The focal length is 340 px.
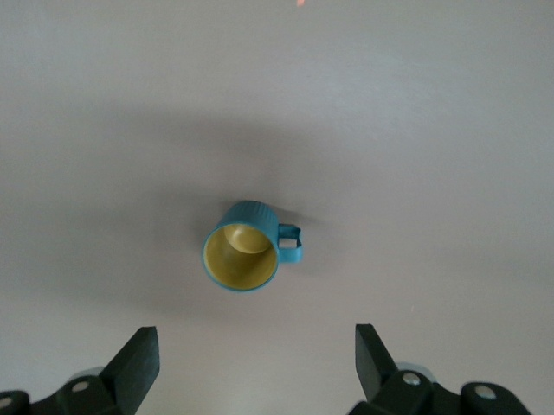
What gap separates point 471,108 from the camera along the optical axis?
0.385 metres

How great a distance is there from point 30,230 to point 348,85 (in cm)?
46.9

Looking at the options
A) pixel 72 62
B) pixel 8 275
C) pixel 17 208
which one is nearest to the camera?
pixel 72 62

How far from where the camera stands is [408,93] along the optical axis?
38.5 cm

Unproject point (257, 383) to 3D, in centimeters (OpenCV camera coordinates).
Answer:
(-3.3, 26.9, 51.3)

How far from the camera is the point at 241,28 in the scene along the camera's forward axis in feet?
1.238

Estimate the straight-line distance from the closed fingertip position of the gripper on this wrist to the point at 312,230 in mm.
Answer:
282

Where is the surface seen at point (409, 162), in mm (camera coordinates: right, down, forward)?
(159, -57, 406)

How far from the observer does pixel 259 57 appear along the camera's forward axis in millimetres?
385

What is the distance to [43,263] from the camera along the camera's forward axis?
0.478 m

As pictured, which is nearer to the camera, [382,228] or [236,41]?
[236,41]

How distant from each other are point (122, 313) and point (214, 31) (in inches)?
16.05

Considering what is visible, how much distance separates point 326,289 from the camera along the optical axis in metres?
0.461

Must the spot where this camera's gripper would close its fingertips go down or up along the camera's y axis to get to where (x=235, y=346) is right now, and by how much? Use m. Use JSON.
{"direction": "down", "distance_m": 0.145}

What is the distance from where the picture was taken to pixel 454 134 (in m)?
0.394

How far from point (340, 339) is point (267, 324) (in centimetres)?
10.8

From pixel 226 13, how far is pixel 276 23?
0.058m

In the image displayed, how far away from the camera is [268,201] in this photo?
432 mm

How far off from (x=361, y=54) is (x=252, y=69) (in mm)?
125

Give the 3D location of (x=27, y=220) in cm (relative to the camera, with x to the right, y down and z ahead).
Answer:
(-35.0, 1.6, 46.1)

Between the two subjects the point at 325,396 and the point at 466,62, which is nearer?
the point at 466,62

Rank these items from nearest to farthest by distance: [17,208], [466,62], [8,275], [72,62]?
1. [466,62]
2. [72,62]
3. [17,208]
4. [8,275]

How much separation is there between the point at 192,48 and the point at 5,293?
0.453 m

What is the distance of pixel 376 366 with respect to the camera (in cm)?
11.4

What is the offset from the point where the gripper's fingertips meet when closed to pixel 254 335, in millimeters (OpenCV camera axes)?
(-25, 127, 326)

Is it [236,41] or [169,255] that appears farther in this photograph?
[169,255]

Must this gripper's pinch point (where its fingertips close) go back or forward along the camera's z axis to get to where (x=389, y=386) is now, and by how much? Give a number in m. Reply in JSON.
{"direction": "back", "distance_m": 0.062}
